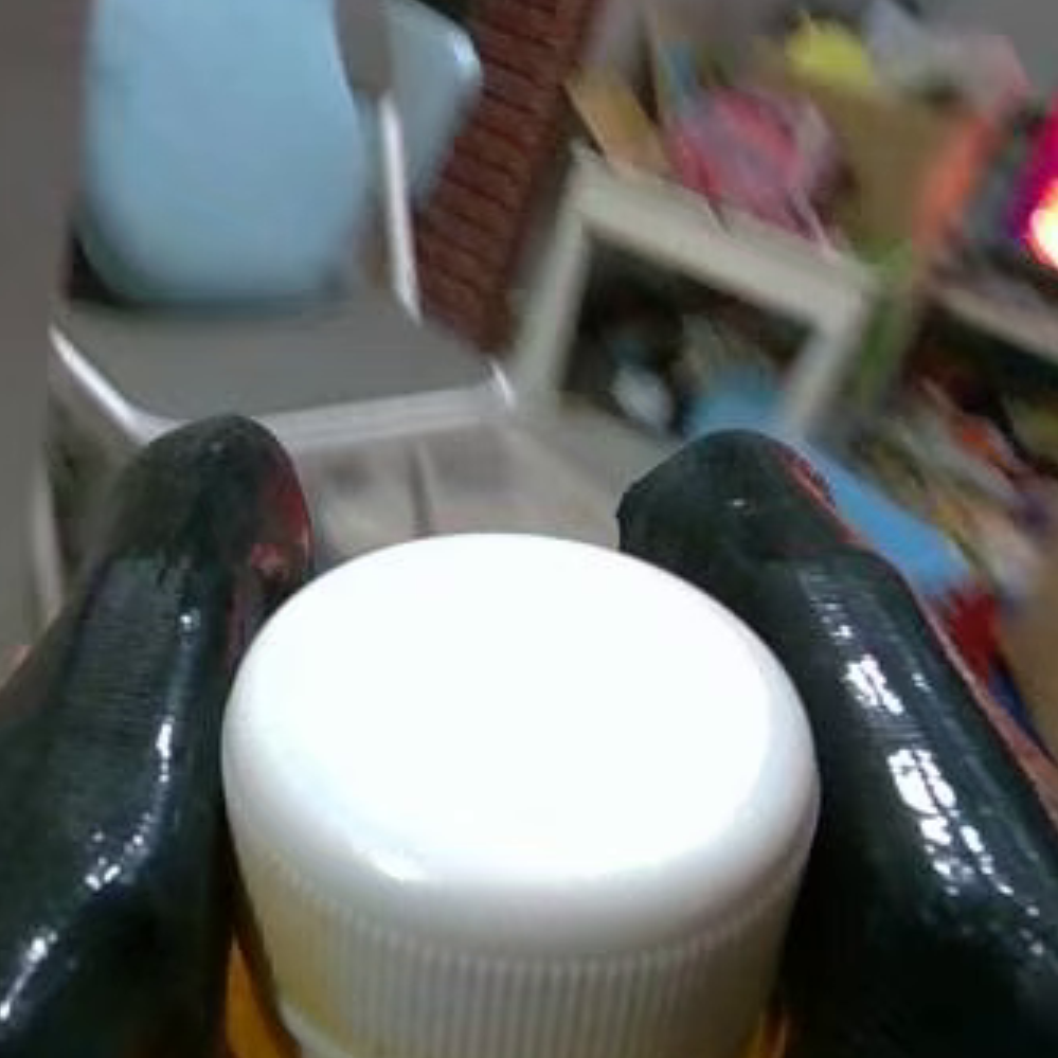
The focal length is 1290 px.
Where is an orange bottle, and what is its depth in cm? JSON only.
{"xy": [519, 1015], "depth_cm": 5.6}
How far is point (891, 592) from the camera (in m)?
0.07
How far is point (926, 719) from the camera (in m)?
0.06
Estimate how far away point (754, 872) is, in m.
0.06
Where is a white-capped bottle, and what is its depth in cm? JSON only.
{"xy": [519, 824], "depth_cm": 5.7}
